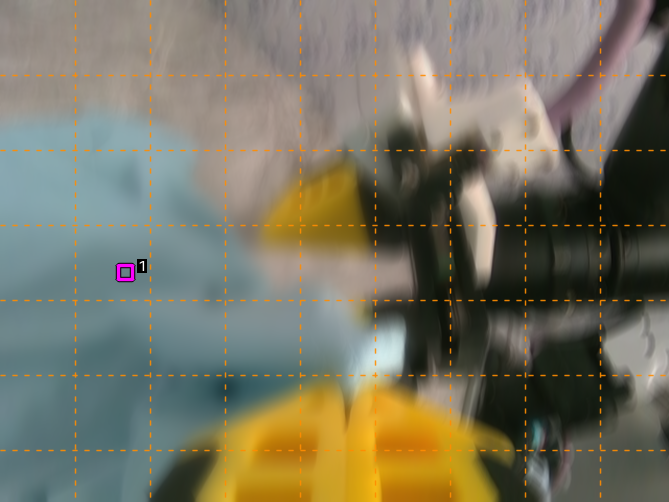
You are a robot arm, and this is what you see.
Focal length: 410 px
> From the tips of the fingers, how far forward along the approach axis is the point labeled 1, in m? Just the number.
0.199
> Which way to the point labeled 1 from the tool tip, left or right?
left
